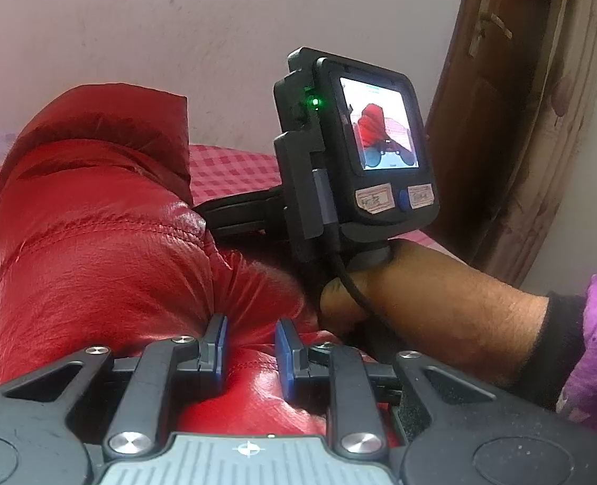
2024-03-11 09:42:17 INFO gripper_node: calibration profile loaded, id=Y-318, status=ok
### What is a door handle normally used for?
Opening and closing a door

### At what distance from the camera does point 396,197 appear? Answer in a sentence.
From where the picture was taken, point 396,197 is about 0.214 meters away.

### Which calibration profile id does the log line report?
Y-318

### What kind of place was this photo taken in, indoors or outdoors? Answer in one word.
Indoors

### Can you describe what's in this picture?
A gripper with blue-tipped jaws is in front of a shiny red padded item, while a person's hand holds a black device with a lit screen, with a checkered cloth, a wall and a brown door behind.

